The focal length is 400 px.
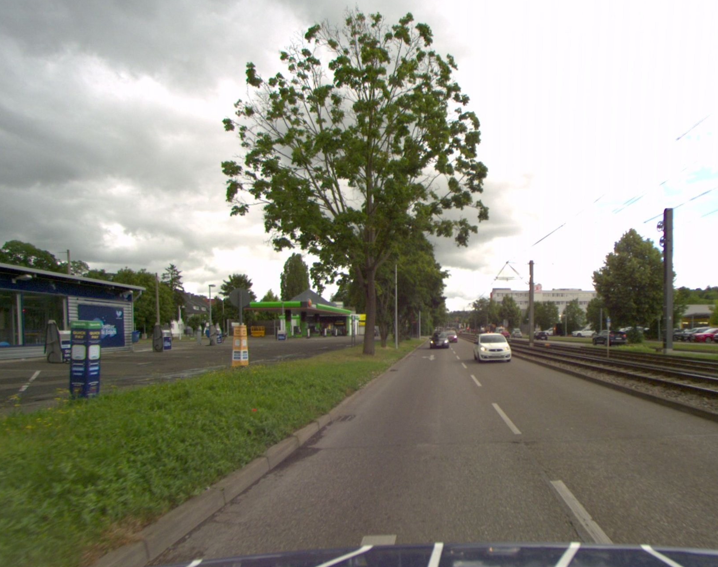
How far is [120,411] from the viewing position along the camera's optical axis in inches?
288

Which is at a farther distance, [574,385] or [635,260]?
[635,260]

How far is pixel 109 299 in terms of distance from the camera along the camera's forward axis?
2683 cm

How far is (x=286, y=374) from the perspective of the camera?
39.9 ft

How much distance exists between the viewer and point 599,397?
28.8 feet

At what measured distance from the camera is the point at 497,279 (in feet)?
111

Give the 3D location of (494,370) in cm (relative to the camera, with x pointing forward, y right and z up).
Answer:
(1647, 596, -373)

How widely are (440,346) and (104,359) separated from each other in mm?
24224

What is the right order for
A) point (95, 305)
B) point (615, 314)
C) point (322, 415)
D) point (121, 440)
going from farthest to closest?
point (615, 314)
point (95, 305)
point (322, 415)
point (121, 440)

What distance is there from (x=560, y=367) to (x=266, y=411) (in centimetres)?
1270

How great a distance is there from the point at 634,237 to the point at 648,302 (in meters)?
6.89

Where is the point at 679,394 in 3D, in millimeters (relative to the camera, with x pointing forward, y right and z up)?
(7749, 7336, -2476)

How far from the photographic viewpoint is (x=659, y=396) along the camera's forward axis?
7.96m

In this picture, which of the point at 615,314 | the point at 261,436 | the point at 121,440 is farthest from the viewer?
the point at 615,314

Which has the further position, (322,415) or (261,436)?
(322,415)

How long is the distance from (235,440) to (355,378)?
7.24m

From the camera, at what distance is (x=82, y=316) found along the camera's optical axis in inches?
973

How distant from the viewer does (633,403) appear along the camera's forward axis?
25.5 feet

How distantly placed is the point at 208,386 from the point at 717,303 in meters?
66.3

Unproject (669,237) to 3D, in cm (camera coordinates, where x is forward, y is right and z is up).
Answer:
(1847, 1593, 249)

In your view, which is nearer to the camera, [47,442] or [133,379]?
[47,442]

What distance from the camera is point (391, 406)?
936 cm

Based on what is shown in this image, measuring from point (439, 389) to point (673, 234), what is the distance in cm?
1607
